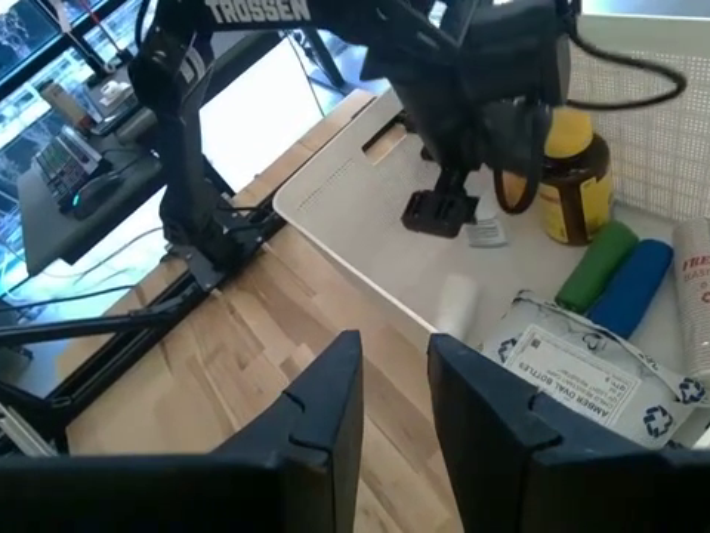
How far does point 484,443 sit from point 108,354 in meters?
0.827

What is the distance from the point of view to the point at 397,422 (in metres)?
0.497

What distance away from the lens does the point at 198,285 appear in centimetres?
76.7

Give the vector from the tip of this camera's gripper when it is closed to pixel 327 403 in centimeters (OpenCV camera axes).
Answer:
(-1.5, 0.1, -3.8)

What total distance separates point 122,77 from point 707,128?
4.310 feet

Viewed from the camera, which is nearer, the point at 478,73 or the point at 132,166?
the point at 478,73

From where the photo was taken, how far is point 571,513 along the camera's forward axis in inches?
1.93

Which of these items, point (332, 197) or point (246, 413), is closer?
point (332, 197)

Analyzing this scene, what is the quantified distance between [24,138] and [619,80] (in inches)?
149.32

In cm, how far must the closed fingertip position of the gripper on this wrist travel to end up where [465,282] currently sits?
46.1

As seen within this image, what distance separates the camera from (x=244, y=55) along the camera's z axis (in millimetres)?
1044

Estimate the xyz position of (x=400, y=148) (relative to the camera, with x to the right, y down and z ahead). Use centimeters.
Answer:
(4.6, -12.0, 49.1)

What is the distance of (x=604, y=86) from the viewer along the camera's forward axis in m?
0.438

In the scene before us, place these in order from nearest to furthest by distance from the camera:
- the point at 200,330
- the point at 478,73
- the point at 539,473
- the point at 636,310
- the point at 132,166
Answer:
the point at 539,473 < the point at 478,73 < the point at 636,310 < the point at 200,330 < the point at 132,166

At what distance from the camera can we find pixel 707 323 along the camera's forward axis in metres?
0.374

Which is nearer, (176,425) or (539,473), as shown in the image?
(539,473)

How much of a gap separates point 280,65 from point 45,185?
7.395 ft

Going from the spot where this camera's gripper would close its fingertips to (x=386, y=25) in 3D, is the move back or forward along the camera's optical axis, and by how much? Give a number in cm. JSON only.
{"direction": "forward", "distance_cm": 20.9}

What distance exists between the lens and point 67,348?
0.862 m

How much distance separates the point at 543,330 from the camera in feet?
1.417

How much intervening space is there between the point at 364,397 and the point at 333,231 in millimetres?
189

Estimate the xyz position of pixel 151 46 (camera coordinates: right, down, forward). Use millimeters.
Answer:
(-176, -190, 414)

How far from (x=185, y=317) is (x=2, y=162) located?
332.3 centimetres

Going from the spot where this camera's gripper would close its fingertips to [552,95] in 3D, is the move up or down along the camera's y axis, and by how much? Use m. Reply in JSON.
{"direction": "up", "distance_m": 0.138}

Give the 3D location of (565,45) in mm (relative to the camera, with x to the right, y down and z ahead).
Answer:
(145, -153, 328)

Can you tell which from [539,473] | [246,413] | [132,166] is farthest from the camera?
[132,166]

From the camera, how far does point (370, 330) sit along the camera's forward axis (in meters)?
0.585
